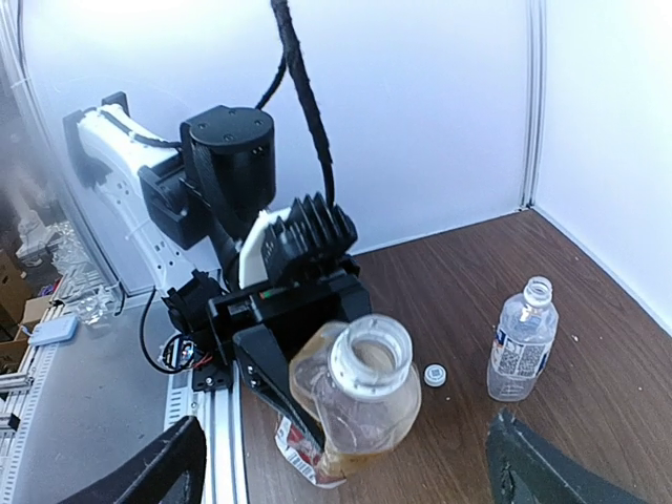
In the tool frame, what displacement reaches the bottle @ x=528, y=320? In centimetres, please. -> right: 19.6, down: 11.7, forward: 21.7
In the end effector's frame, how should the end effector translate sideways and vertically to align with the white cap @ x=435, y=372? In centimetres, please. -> right: 13.1, down: 26.1
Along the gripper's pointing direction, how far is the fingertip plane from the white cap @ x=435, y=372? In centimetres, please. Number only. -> 30.2
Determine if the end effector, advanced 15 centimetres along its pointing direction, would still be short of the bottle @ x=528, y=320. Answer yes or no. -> yes
